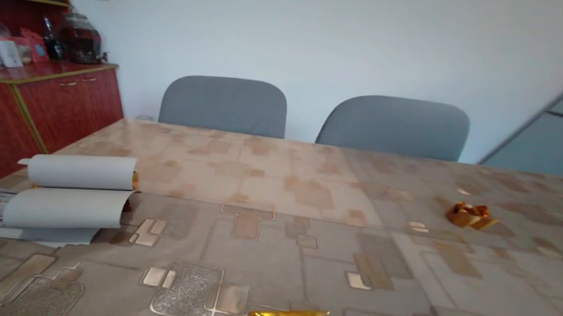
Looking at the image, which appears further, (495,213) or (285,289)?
(495,213)

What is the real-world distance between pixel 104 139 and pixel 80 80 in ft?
3.294

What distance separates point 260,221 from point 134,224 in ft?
0.612

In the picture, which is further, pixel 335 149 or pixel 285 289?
pixel 335 149

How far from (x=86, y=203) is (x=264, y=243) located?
0.780 feet

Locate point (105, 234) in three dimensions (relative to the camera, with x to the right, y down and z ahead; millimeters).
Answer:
(-231, 134, 272)

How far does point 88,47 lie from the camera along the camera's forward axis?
1290 millimetres

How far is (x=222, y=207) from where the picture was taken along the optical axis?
0.386 metres

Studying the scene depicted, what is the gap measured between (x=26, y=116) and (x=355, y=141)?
4.263 ft

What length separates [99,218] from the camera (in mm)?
226

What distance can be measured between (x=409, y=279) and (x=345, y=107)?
613 millimetres

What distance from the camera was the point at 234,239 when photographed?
32.4 centimetres

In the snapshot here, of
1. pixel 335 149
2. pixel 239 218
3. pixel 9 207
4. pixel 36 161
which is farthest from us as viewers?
pixel 335 149

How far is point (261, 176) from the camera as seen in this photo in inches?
20.27

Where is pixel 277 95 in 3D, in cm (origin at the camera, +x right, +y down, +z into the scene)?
(-2.1, -26.0, 83.9)

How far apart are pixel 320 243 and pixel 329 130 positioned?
533mm

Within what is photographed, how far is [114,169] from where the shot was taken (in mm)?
270

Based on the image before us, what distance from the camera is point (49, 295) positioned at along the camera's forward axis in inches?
7.26

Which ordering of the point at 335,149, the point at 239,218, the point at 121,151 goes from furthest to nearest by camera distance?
the point at 335,149 → the point at 121,151 → the point at 239,218

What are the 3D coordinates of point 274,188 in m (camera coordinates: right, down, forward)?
(-0.015, 0.077, 0.482)

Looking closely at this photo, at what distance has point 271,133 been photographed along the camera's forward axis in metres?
0.835

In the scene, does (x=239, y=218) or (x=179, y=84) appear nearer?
(x=239, y=218)

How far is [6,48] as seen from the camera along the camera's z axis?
3.100ft
